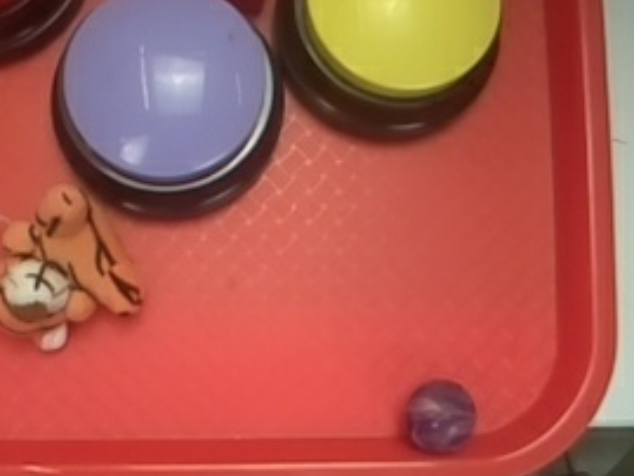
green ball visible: N
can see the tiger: Y
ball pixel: (444,411)
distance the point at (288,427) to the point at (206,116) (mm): 116
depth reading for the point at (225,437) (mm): 283
